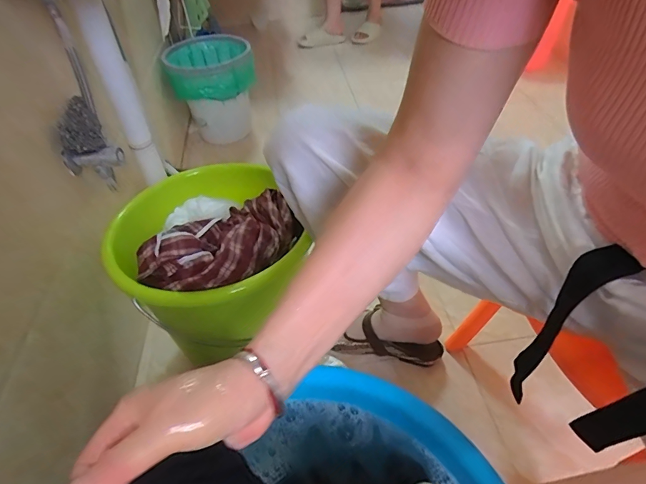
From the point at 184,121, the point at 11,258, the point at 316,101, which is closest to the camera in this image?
the point at 11,258

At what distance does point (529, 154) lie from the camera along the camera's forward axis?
45.2 cm

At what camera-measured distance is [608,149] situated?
25.8cm

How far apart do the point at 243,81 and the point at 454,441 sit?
1.108m

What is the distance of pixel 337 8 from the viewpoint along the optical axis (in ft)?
6.247

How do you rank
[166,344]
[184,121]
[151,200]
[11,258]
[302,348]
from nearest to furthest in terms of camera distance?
[302,348] → [11,258] → [151,200] → [166,344] → [184,121]

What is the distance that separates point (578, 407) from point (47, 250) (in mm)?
824

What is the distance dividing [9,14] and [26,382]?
0.468 metres

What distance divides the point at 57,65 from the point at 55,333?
0.460 metres

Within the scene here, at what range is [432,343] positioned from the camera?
2.350 feet

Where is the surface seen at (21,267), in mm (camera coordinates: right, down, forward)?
(-375, 31, 500)

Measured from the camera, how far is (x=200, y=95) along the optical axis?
3.813 feet

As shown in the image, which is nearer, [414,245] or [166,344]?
[414,245]

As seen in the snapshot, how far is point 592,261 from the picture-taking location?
0.352 m

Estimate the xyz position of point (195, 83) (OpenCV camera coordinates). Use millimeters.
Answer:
(-357, -443, 1128)

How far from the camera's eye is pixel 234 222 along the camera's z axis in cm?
60.2

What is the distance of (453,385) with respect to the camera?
28.41 inches

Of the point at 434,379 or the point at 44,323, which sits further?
the point at 434,379

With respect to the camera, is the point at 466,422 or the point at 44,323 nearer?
the point at 44,323

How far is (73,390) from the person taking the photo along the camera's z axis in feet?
1.869

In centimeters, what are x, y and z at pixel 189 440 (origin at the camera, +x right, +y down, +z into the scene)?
(-7.7, 11.5, 23.4)

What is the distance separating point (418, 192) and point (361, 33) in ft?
6.151

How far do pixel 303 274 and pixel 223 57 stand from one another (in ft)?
3.750
